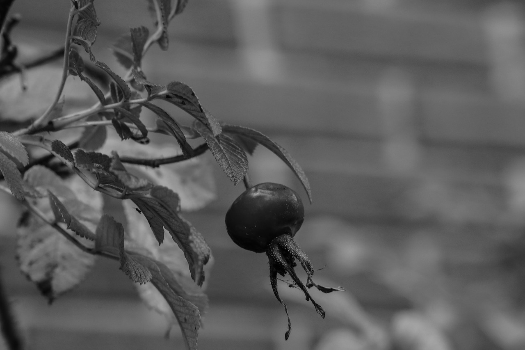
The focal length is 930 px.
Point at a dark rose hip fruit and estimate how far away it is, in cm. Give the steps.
Pixel: (273, 234)
Edge pixels: (250, 187), (322, 316)
Apparent size = sqrt((322 - 250)**2 + (316 - 187)**2) = 148 px
Actual size ~ 4.3 cm
Depth = focal length * actual size / apparent size = 930 * 4.3 / 148 = 27.0 cm
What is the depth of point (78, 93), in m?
0.352
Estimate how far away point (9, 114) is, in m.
0.334
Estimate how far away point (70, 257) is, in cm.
31.0
